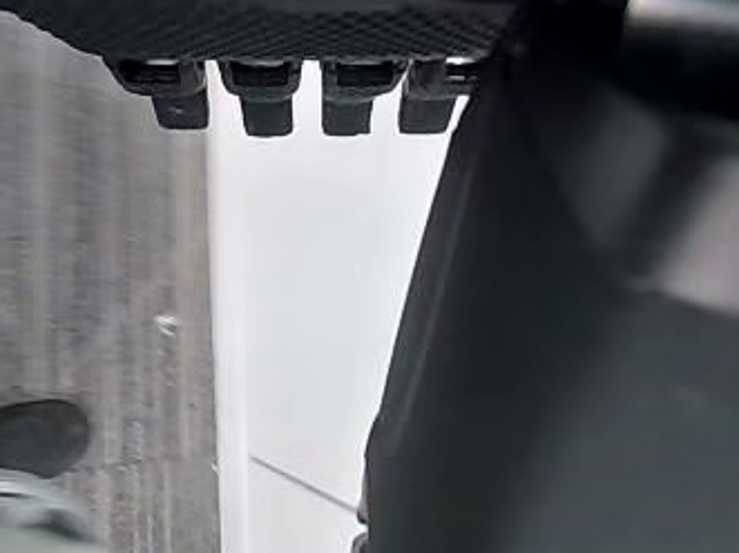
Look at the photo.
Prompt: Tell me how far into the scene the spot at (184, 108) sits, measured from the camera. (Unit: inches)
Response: 4.8 inches

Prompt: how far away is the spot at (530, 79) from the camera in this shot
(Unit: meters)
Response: 0.047 meters

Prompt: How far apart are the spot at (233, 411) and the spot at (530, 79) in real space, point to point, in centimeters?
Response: 55.6 centimeters

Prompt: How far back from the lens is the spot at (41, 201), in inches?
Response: 22.3 inches

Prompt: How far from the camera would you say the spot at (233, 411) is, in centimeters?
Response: 57.2 centimeters

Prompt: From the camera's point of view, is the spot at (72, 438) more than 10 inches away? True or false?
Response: true

